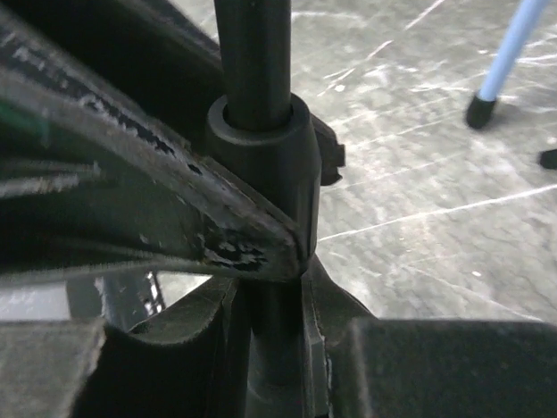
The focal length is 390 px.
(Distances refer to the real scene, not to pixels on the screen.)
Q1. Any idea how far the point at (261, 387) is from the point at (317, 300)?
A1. approximately 2.6 inches

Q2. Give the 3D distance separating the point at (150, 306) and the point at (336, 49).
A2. approximately 12.4 inches

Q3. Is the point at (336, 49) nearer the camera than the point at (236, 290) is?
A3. no

